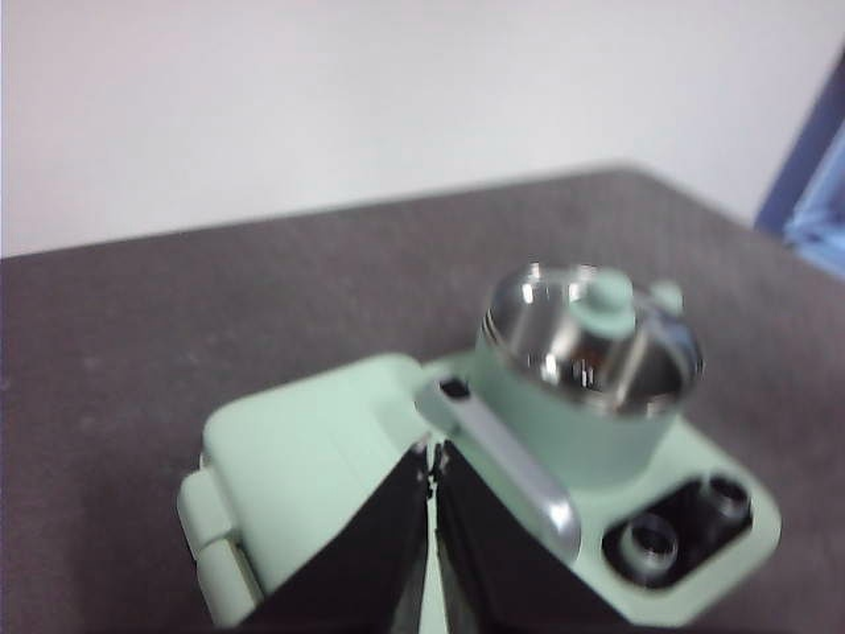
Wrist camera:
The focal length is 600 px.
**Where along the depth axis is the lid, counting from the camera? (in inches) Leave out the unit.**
19.2

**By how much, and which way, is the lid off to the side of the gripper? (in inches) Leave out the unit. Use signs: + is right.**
+3.8

